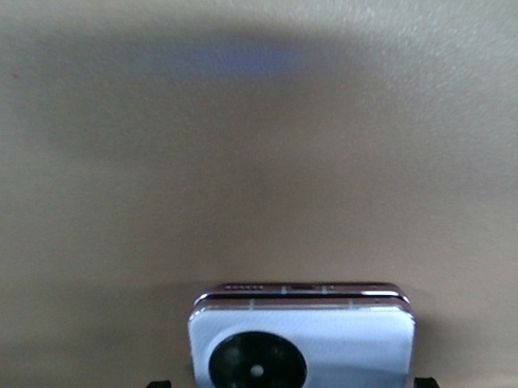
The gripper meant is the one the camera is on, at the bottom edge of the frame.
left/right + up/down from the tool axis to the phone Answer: Right 0.005 meters and up 0.021 meters.
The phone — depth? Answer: Approximately 0.136 meters.
